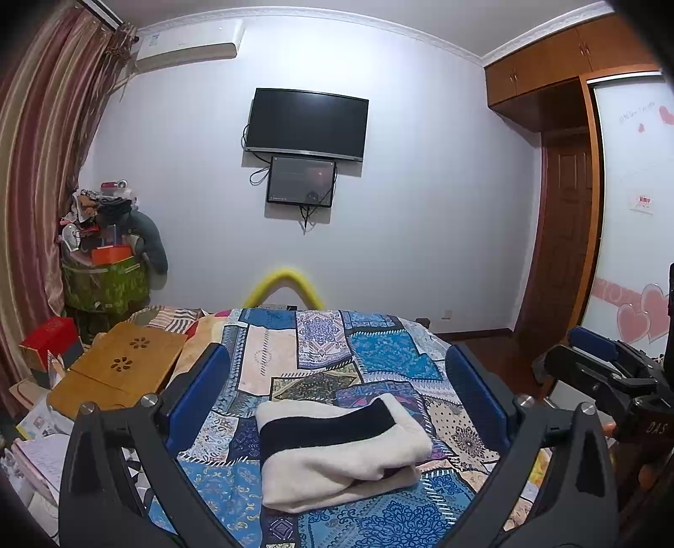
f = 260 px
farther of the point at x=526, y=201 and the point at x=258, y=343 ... The point at x=526, y=201.
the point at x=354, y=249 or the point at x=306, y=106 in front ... The point at x=306, y=106.
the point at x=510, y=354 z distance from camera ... 1.81 m.
